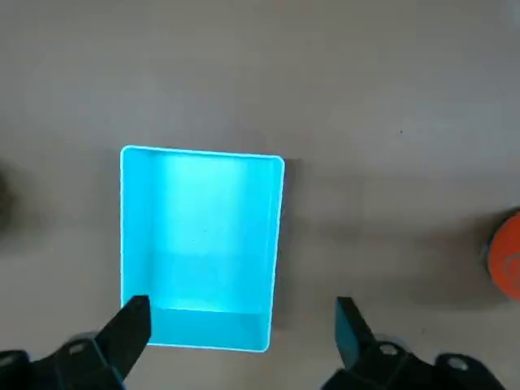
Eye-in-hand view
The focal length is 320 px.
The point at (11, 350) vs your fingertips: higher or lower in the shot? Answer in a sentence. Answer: In the shot, the point at (11, 350) appears lower than the fingertips.
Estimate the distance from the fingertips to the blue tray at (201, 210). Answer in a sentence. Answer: From the fingertips, the distance to the blue tray at (201, 210) comes to 43.5 cm.
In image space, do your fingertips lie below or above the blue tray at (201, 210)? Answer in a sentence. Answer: In the photo, the fingertips are below the blue tray at (201, 210).
